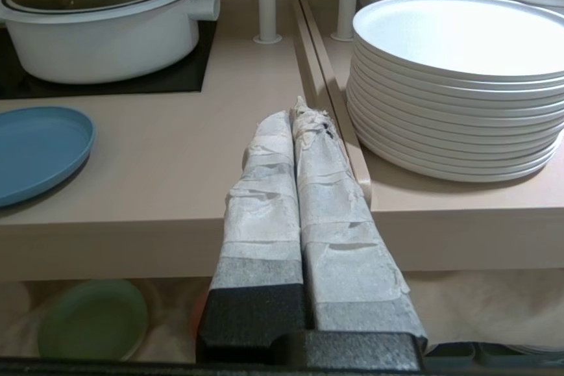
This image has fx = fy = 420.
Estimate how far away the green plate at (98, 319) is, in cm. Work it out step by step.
Physical span ≈ 19.0 cm
Endpoints: (44, 317), (147, 321)
Span in pixels = √((147 - 44)² + (321 - 317)²) = 103 px
Depth = focal length × physical span / span in pixels = 420 × 19.0 / 103 = 77.5 cm
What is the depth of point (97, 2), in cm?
80.1
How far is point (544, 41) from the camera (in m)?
0.423
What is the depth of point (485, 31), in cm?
45.9
